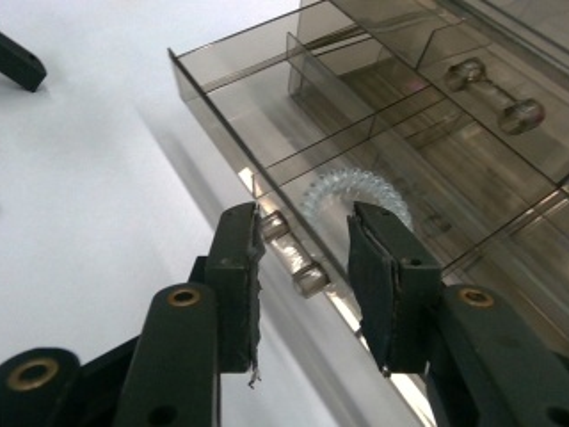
Tell me the distance from the viewpoint to the surface at x=504, y=317.
A) 0.067 m B) 0.147 m C) 0.030 m
Answer: A
For the surface at x=352, y=134 and the surface at x=550, y=408, how much farther from the camera is the first?
A) 0.078 m B) 0.017 m C) 0.168 m D) 0.037 m
Answer: C
Does the camera see the surface at x=564, y=89 from a shorter distance than the surface at x=171, y=128?
A) No B) Yes
Answer: B
What is the distance between the camera and the surface at x=63, y=143?
A) 0.220 m B) 0.116 m
Answer: A
How far are the surface at x=352, y=134 and the surface at x=504, y=317 from each other?
A) 0.347 m B) 0.036 m C) 0.163 m D) 0.077 m
Answer: C
How far into the scene is the surface at x=386, y=233, counting from the camera?
A) 0.043 m B) 0.185 m C) 0.089 m
Answer: C
